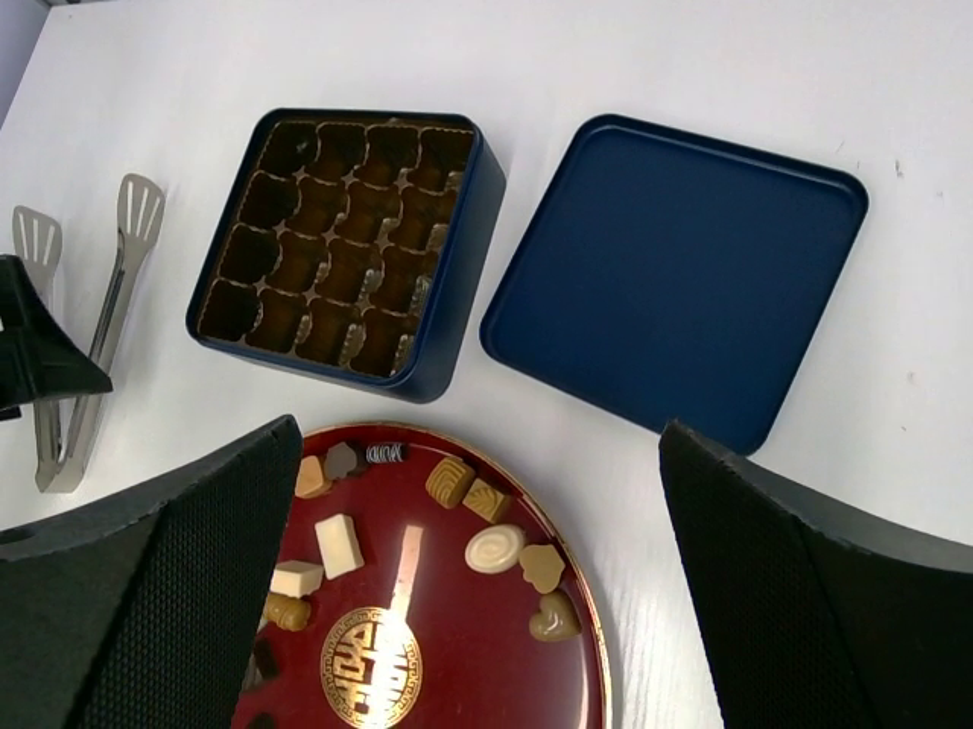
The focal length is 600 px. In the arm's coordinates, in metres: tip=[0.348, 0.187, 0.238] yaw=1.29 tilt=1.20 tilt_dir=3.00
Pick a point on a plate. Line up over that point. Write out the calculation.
Plate: at (417, 638)
Spot straight below the gripper: (607, 503)
Error right in the image ≈ -0.119 m
Error up in the image ≈ -0.079 m
Image right, in the arm's axes = (cos(yaw), sin(yaw)) = (cos(1.29), sin(1.29)) = (0.277, 0.961)
Image up, in the arm's axes = (-sin(yaw), cos(yaw)) = (-0.961, 0.277)
Move = error right * image right + error up * image up = -0.119 * (0.277, 0.961) + (-0.079) * (-0.961, 0.277) = (0.043, -0.136) m
Goal = tip + move = (0.348, 0.187) + (0.043, -0.136) = (0.391, 0.051) m
Length of the move = sqrt(0.043^2 + (-0.136)^2) = 0.143 m
Lined up before the move (within 0.02 m)? 0.143 >= 0.02, so no
